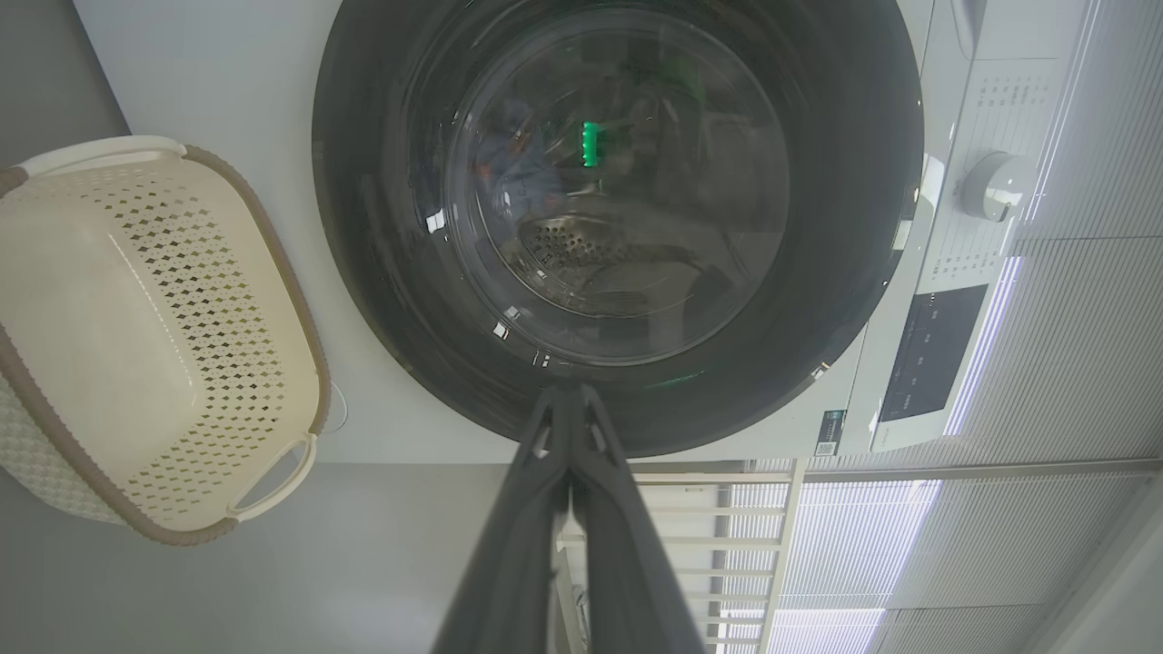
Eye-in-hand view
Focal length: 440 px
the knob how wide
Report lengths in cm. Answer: The physical width of the knob comes out to 5.4 cm.
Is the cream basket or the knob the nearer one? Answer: Looking at the cream basket and the knob, the camera sits closer to the knob.
